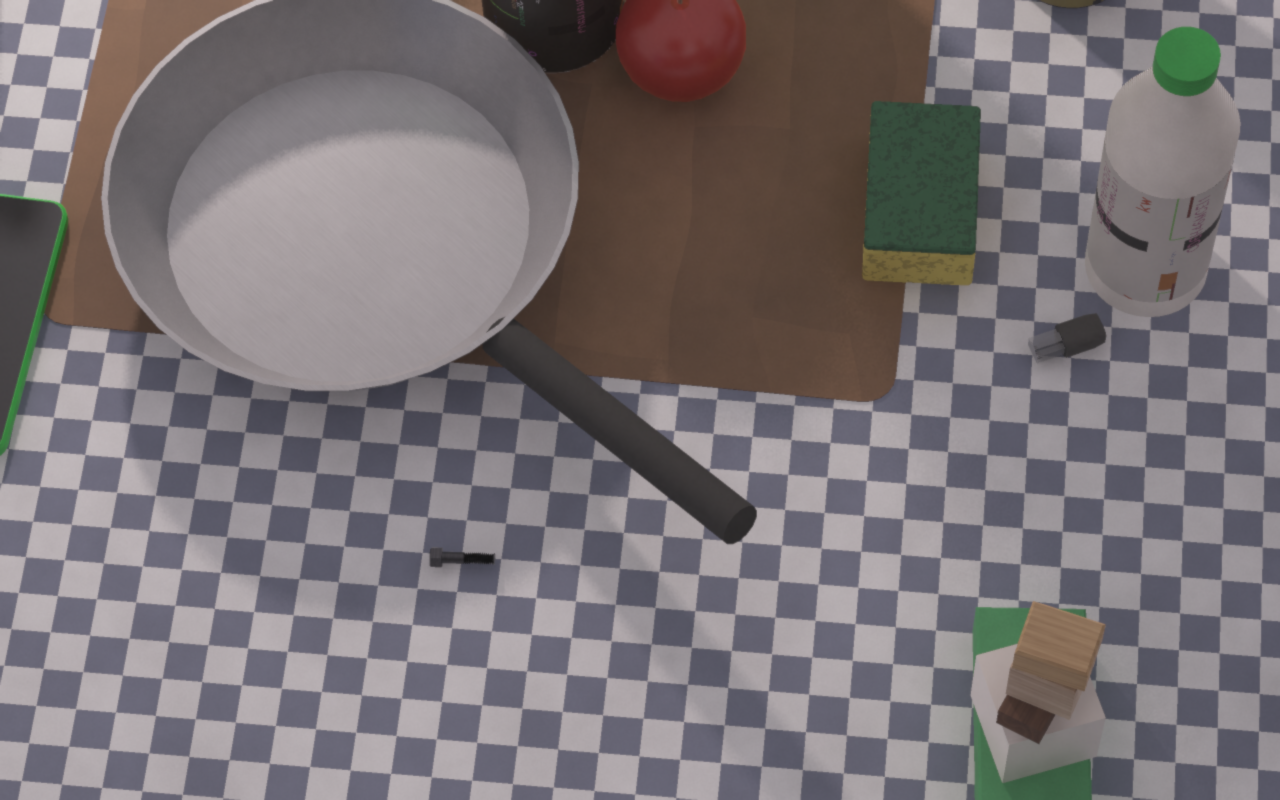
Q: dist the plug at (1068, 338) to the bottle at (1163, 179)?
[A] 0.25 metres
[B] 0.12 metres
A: B
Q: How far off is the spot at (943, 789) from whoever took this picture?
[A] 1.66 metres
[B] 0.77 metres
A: A
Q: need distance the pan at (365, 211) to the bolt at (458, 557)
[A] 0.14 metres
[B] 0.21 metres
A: B
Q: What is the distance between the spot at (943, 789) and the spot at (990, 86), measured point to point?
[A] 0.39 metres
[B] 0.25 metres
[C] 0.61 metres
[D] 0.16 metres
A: A
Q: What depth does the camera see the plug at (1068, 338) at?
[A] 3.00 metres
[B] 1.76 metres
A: B
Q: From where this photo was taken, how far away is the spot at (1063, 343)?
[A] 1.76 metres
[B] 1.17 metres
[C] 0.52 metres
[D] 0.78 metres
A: A
